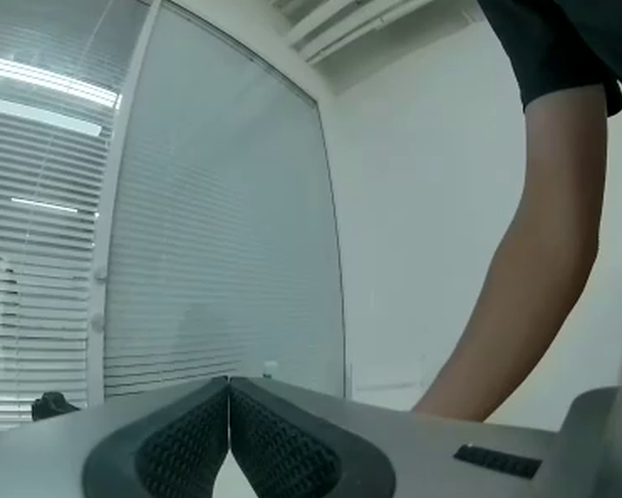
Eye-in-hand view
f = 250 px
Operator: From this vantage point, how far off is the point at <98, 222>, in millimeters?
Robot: 440 mm
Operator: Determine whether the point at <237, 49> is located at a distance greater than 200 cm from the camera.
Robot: no
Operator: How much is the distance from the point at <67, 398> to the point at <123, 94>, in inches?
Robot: 31.8 in
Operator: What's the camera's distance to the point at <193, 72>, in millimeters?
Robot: 726 mm
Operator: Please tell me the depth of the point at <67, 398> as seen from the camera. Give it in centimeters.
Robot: 32.5 cm
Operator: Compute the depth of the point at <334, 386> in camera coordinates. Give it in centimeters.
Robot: 116.3 cm
